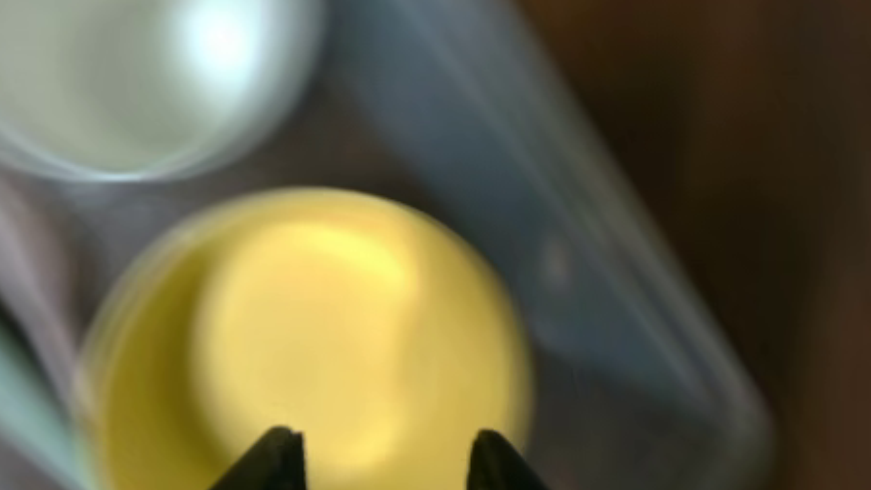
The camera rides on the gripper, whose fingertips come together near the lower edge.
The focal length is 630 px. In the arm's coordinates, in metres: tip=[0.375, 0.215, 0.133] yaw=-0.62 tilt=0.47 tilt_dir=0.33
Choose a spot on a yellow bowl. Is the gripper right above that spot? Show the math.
Yellow bowl: pixel (258, 347)
Going straight down, the gripper lands at: (277, 332)
Error right in the image ≈ -0.006 m
Error up in the image ≈ -0.005 m
Image right, in the arm's axes = (cos(yaw), sin(yaw)) = (cos(-0.62), sin(-0.62)) = (0.814, -0.581)
Image up, in the arm's axes = (-sin(yaw), cos(yaw)) = (0.581, 0.814)
Move = error right × image right + error up × image up = -0.006 × (0.814, -0.581) + (-0.005) × (0.581, 0.814) = (-0.008, -0.001) m
Goal = tip + move = (0.375, 0.215) + (-0.008, -0.001) = (0.367, 0.214) m
Length of the move = √((-0.008)² + (-0.001)²) = 0.008 m
Lined up (within 0.02 m)? 0.008 < 0.02, so yes
